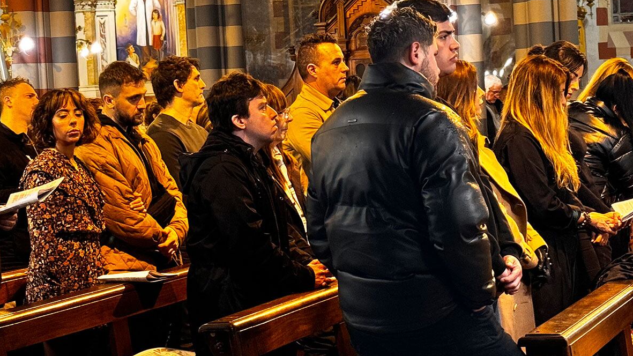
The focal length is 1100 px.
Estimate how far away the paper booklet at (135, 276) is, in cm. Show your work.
Edges: (97, 276), (172, 276)
True size ~ 31.2 cm
Size in pixels = 172 - 97 = 75 px
Distance = focal length * true size / size in pixels = 1100 * 31.2 / 75 = 457.6 cm
